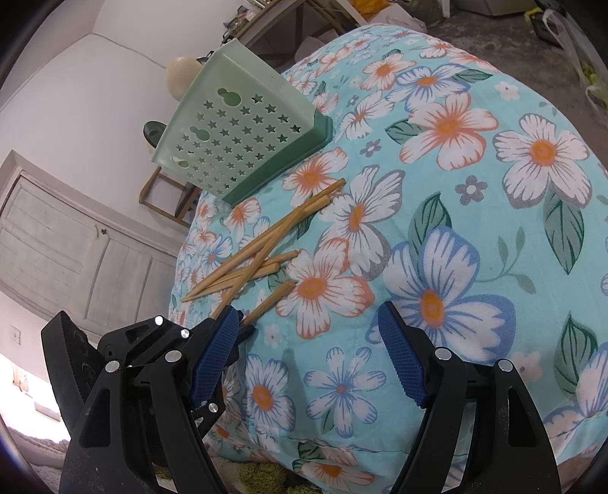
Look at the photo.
(1) I'm trying to figure out if the wooden chair located at (167, 194) or the turquoise floral cloth located at (475, 247) is closer to the camera. Which? Reply in plain English.
Solution: The turquoise floral cloth is nearer the lens.
(2) I'm trying to figure out if the spot at (391, 76) or the spot at (313, 297) is closer to the camera. Which? Reply in plain English.
Solution: The spot at (313, 297) is nearer the lens.
(3) I'm trying to figure out if the spot at (257, 152) or the spot at (480, 312) is closer to the camera. Which? Reply in plain English.
Solution: The spot at (480, 312) is nearer the lens.
(4) I'm trying to figure out if the spot at (397, 162) or the spot at (333, 62) is closer to the camera. Which? Reply in plain English.
Solution: The spot at (397, 162) is nearer the lens.
(5) Depth to the spot at (252, 89), please. Use cm. Round it. Reply in plain English.
Solution: Roughly 16 centimeters from the viewpoint.
(6) How far does the wooden chair located at (167, 194) sit from the spot at (257, 152), in cm? Round it. Reply in plain English.
Solution: Estimated: 160 centimeters.
